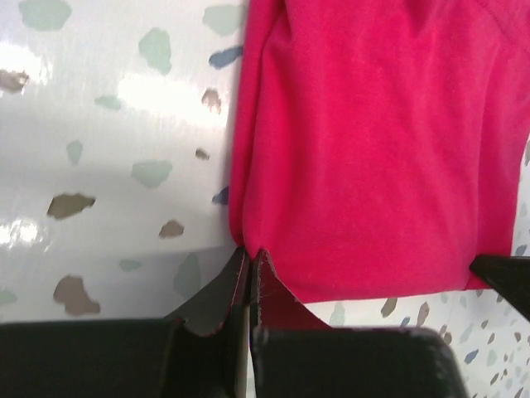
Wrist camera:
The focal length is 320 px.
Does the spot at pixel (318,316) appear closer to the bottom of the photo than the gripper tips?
Yes.
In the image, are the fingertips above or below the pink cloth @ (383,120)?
Below.
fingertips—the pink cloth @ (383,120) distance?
~101 millimetres.
